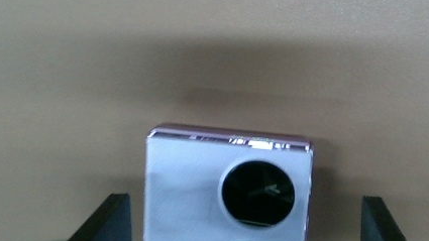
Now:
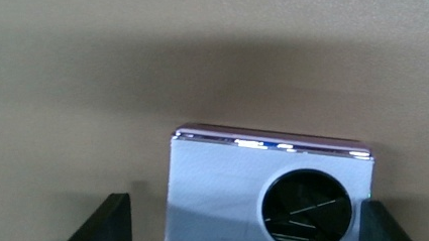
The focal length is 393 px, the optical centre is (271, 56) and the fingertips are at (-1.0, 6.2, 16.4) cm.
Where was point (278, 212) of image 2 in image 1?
[235, 195]
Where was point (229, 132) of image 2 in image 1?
[195, 130]
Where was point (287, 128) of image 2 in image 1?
[244, 127]
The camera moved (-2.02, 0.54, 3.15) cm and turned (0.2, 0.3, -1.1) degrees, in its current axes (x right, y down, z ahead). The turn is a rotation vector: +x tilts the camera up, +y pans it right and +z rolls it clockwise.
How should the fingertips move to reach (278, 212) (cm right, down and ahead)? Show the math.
Same point in image 1: (235, 195)
Lens distortion: small
Corrected for the turn = (235, 195) rotated by (-0.2, -0.3, 1.1) degrees = (230, 196)
Parallax in x = 230 − 278 = -48 px
Pixels from centre = 230 − 271 = -41 px
Depth = (focal length × move right − pixels from centre × move ahead) ÷ parallax = (393 × (-2.02) − (-41) × 3.15) ÷ (-48) = (-793.86 − (-129.15)) ÷ (-48) = -664.71 ÷ (-48) = 13.8 cm
Right of the camera = (x − centre x) × depth ÷ focal length = (278 − 271) × 13.8 ÷ 393 = 0.2 cm
Down from the camera = (y − centre y) × depth ÷ focal length = (212 − 56) × 13.8 ÷ 393 = 5.5 cm
Offset = (right, down, depth) − fingertips = (0.2, 5.5, 13.8) − (-1.0, 6.2, 16.4) = (1.2, -0.7, -2.6) cm
Between the fingers? yes
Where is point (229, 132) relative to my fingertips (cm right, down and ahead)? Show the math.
Same point in image 1: (195, 130)
Lens distortion: small
Corrected for the turn = (195, 130) rotated by (-0.2, -0.3, 1.1) degrees = (191, 130)
Parallax in x = 191 − 229 = -38 px
Pixels from centre = 191 − 271 = -80 px
Depth = (focal length × move right − pixels from centre × move ahead) ÷ parallax = (393 × (-2.02) − (-80) × 3.15) ÷ (-38) = (-793.86 − (-252)) ÷ (-38) = -541.86 ÷ (-38) = 14.3 cm
Right of the camera = (x − centre x) × depth ÷ focal length = (229 − 271) × 14.3 ÷ 393 = -1.5 cm
Down from the camera = (y − centre y) × depth ÷ focal length = (132 − 56) × 14.3 ÷ 393 = 2.8 cm
Offset = (right, down, depth) − fingertips = (-1.5, 2.8, 14.3) − (-1.0, 6.2, 16.4) = (-0.5, -3.4, -2.1) cm
Between the fingers? no
